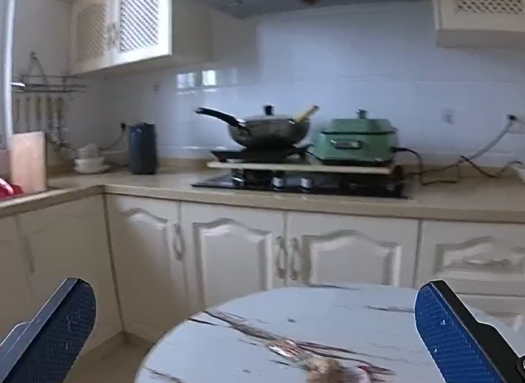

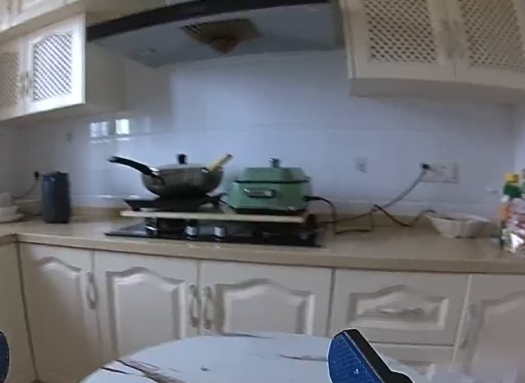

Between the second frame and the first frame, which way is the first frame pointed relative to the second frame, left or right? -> left
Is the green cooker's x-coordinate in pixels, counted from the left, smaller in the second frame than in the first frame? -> yes
